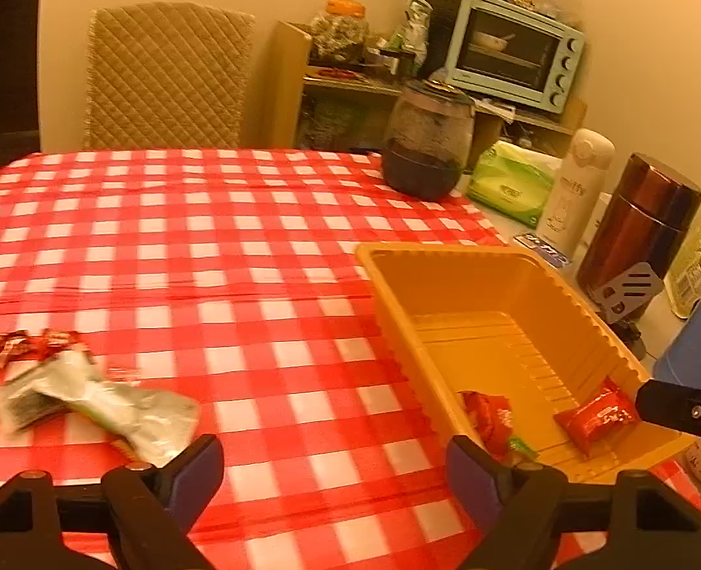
### Going by depth from the camera, is the surface at (83, 561) the nearer one relative to the crumpled silver packet at (102, 402)? Return a boolean.
True

### So which is further, the surface at (314, 158) or the red-and-white checked tabletop at (193, 227)?
The surface at (314, 158), by depth.

### How far is the surface at (172, 405) away from the red-and-white checked tabletop at (193, 227), in meters?
0.282 m

